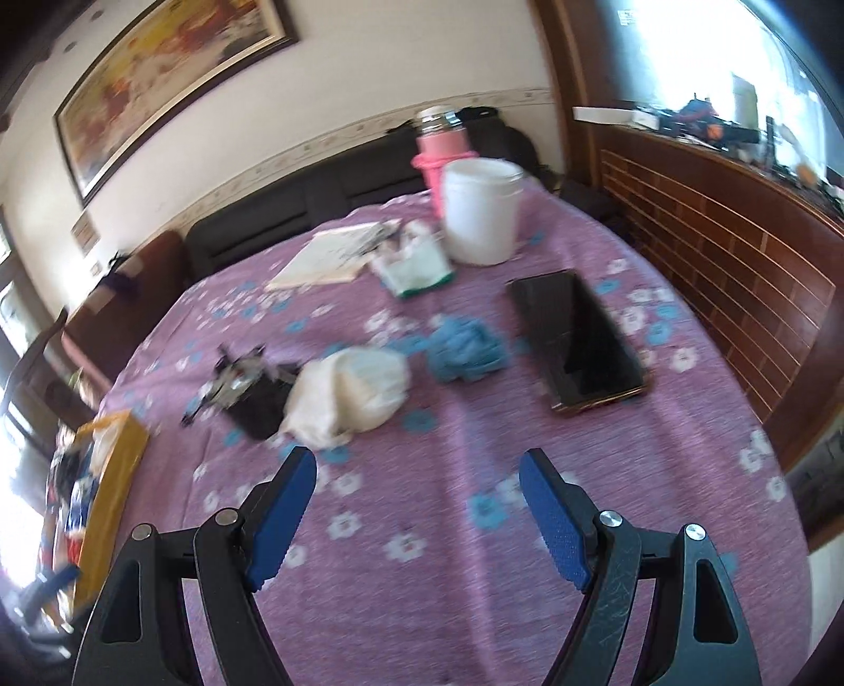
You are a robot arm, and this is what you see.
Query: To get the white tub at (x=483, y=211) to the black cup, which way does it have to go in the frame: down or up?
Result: Down.
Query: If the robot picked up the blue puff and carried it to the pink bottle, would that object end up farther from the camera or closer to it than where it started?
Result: Farther.
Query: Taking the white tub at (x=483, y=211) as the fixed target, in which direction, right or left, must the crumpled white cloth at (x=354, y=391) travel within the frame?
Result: Right.
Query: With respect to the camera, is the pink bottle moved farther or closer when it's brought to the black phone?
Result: Closer.
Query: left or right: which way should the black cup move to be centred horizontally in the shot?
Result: Right.
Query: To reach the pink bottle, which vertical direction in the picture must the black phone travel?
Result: Up.
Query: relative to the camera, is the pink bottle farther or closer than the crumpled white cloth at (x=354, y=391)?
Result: Farther.
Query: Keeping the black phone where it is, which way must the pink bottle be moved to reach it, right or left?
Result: Right.
